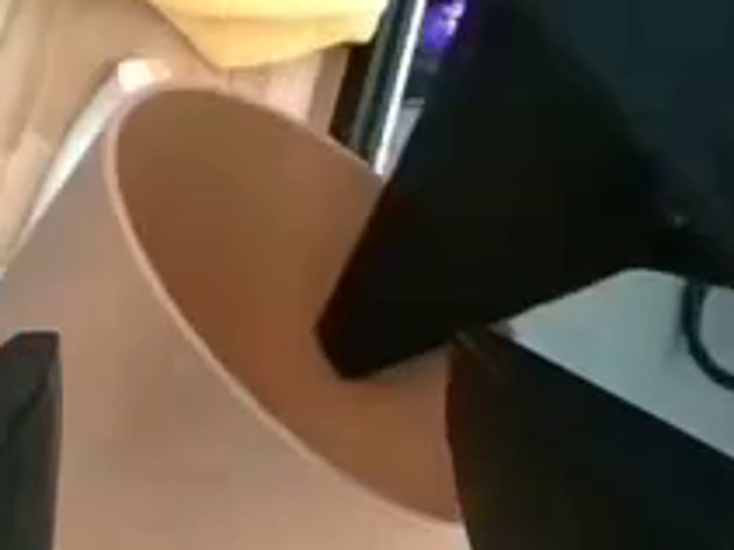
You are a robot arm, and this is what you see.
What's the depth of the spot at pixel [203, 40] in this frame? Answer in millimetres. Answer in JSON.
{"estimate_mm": 516}
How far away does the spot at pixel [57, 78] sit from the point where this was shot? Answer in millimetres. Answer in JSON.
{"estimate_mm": 477}
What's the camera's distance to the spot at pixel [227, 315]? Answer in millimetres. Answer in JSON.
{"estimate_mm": 190}
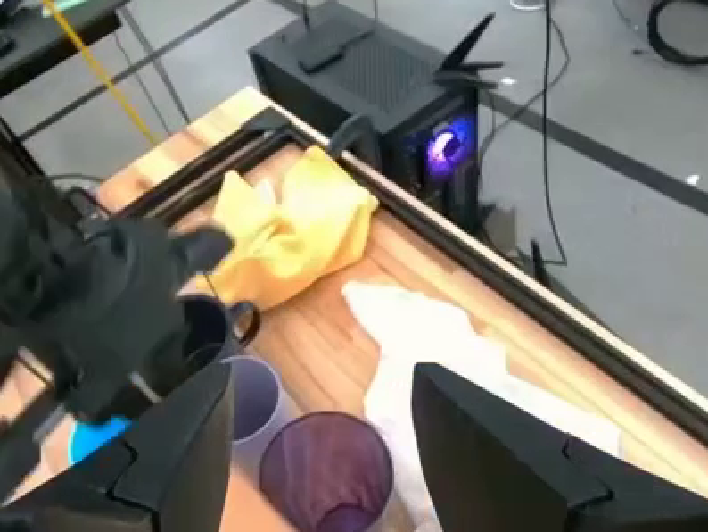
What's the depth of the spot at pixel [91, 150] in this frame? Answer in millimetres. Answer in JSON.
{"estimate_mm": 2562}
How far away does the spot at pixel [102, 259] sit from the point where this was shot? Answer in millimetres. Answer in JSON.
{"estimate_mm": 244}
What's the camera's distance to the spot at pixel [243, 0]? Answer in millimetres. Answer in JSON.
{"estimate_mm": 3158}
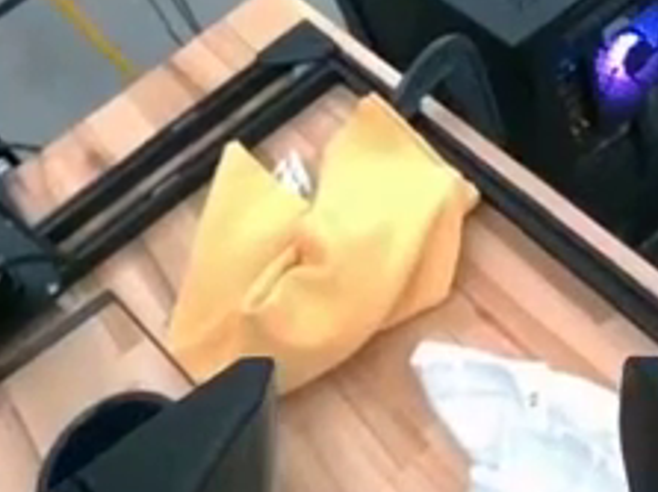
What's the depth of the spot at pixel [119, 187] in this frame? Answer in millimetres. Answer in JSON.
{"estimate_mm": 889}
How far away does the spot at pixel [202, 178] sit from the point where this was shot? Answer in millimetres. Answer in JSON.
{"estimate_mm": 866}
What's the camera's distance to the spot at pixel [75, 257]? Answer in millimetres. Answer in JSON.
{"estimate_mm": 850}
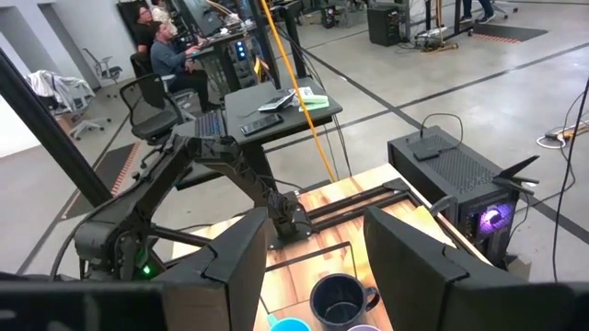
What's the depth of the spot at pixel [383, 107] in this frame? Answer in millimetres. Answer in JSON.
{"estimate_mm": 3423}
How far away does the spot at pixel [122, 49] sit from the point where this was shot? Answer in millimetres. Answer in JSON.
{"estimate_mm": 5807}
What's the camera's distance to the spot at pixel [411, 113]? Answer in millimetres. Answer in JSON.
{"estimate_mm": 3156}
